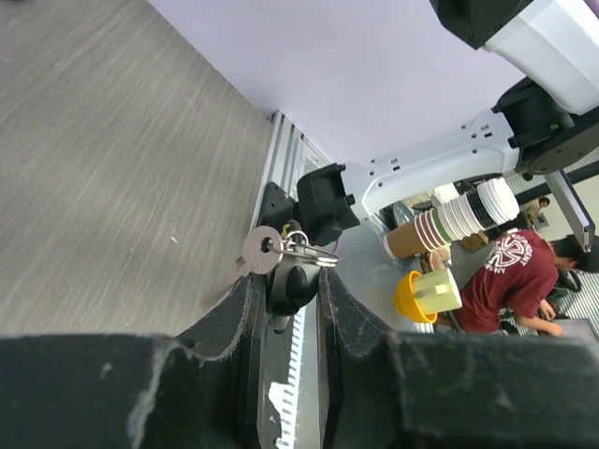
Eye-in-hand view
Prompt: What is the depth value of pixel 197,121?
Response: Looks like 53.5 cm.

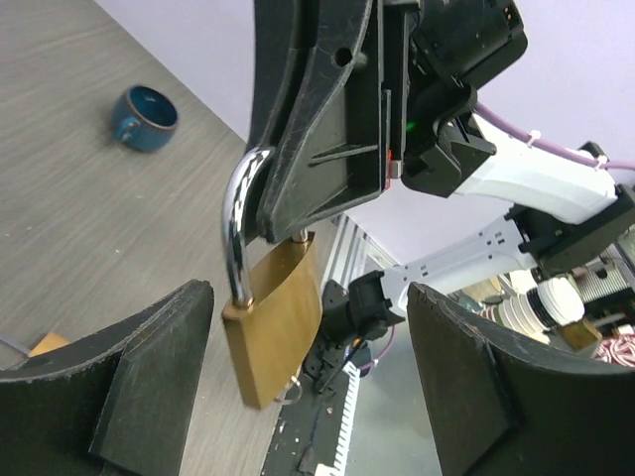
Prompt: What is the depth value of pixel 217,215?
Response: Looks like 62.3 cm.

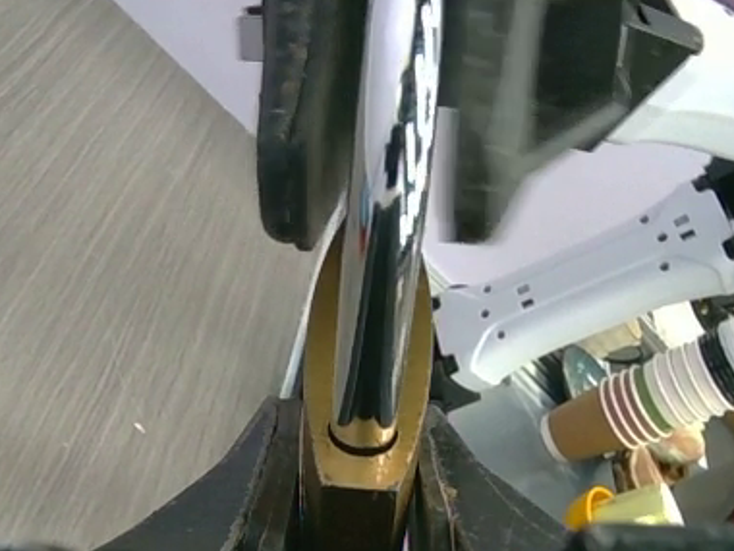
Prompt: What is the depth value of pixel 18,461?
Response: Looks like 41.2 cm.

